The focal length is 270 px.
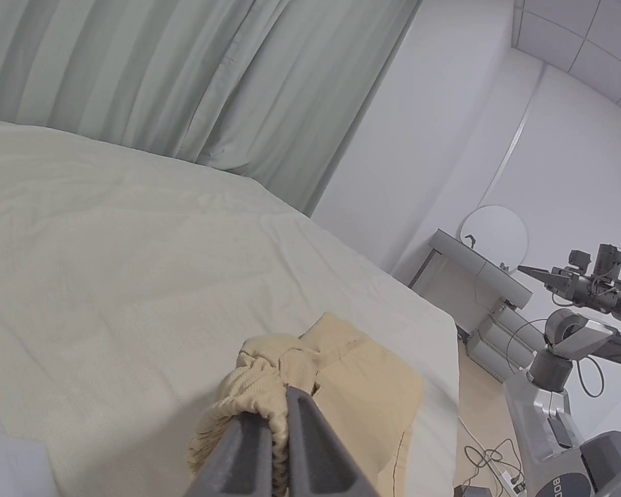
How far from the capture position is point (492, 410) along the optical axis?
4.902 ft

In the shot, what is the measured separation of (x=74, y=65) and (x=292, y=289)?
112.8 centimetres

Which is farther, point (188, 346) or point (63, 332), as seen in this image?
point (188, 346)

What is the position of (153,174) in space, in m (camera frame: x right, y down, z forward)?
(-0.528, -0.259, 0.790)

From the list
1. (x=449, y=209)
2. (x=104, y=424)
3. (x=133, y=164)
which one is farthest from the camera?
(x=449, y=209)

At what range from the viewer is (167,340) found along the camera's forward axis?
280 mm

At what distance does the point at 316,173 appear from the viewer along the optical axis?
216.7 cm

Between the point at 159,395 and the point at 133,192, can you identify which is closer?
the point at 159,395

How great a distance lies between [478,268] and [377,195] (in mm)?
1090

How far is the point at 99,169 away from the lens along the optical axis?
0.582 metres

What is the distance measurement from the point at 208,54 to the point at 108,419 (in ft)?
4.652

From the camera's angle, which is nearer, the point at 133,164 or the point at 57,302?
the point at 57,302

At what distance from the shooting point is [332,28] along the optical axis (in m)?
1.395

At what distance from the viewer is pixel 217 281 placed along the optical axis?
449 millimetres

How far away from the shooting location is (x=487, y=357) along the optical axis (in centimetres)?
205.2

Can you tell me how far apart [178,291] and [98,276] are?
0.393 ft

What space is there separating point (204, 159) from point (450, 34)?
91.71 inches

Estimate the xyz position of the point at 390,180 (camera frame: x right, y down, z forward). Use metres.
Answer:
(0.678, -0.567, 2.178)

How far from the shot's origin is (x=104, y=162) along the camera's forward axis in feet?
2.141

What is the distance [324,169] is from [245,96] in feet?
3.422

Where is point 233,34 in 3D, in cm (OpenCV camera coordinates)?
(-34.0, -104.4, 103.8)

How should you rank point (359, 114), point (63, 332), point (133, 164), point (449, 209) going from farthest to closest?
point (449, 209), point (359, 114), point (133, 164), point (63, 332)

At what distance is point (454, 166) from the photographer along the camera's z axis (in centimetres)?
240.4
